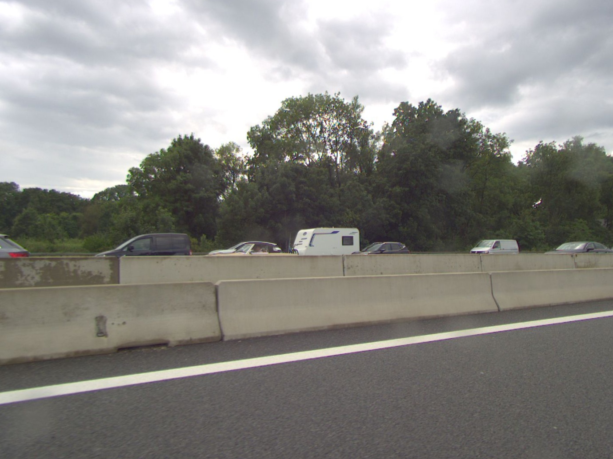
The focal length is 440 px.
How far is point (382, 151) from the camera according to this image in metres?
68.7

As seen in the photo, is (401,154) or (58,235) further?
(58,235)

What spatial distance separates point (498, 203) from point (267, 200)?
48.6m

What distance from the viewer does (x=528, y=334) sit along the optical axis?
260 inches

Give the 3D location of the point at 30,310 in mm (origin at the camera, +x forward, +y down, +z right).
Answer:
(5117, 906, -3221)

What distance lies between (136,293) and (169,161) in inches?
1835

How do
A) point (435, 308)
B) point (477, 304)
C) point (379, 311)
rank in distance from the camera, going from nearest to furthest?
1. point (379, 311)
2. point (435, 308)
3. point (477, 304)

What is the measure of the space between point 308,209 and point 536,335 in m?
42.3

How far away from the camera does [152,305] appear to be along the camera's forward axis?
5.81 metres

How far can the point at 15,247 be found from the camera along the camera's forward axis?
34.7ft

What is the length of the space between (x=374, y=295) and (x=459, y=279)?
7.25ft

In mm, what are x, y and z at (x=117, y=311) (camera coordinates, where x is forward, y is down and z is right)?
(5609, 1009, -2418)

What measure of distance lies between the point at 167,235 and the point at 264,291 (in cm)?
3838

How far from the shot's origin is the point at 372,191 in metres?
56.2

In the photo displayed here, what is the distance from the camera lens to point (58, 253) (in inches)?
358

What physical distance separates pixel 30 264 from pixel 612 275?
1424 centimetres

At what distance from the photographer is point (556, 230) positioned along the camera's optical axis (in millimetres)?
77405

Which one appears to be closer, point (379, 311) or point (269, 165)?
point (379, 311)

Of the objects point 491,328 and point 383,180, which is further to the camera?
point 383,180

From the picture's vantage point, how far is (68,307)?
5.30m

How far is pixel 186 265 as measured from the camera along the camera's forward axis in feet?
34.1

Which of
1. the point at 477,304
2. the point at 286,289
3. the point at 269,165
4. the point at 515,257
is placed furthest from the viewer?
the point at 269,165

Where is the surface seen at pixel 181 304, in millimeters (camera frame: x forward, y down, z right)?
(5957, 979, -1705)
